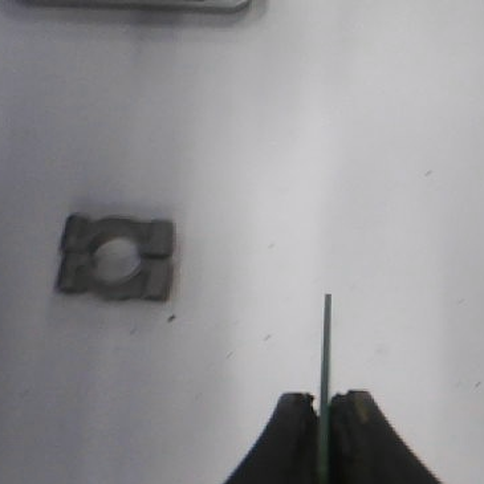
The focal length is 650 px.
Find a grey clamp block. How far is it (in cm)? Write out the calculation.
Position in the image: (149, 281)
Endpoints: (63, 254), (171, 262)
Size in pixels = sqrt((171 - 63)^2 + (262 - 254)^2) = 108 px
Physical size ≈ 5.3 cm
Depth = focal length * physical size / size in pixels = 650 * 5.3 / 108 = 31.9 cm
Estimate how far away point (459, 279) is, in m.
0.33
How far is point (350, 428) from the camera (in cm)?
10.4
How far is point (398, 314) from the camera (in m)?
0.33
